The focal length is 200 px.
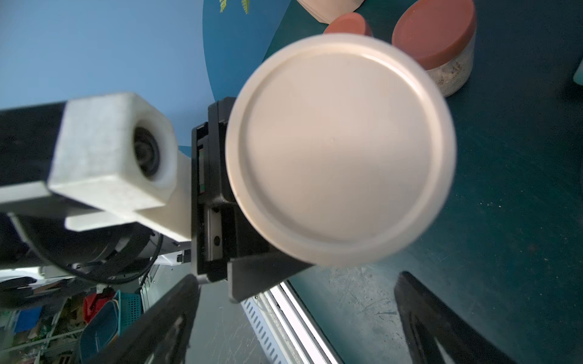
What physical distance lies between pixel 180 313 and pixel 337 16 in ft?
1.761

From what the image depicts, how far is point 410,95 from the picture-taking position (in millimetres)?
64

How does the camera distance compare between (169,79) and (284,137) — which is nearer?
(284,137)

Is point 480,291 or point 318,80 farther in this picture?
point 480,291

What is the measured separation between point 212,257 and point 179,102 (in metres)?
0.603

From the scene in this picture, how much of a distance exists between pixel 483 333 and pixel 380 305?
116 millimetres

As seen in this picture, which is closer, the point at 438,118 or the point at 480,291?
the point at 438,118

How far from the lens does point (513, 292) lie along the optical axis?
0.232 meters

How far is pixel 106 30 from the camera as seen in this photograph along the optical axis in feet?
1.455

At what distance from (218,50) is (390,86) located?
0.631 meters

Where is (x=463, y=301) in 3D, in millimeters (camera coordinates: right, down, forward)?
(215, 154, 255)

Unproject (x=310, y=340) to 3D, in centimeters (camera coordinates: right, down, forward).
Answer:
(3.4, 28.5, 36.5)

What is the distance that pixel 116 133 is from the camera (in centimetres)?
5.3

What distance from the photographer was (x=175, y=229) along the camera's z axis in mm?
104

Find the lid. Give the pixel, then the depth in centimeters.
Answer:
[340,148], 6.4 centimeters

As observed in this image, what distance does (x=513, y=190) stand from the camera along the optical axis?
0.247 meters

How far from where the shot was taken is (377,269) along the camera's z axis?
1.055 feet

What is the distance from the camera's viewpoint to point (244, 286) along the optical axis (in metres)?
0.102
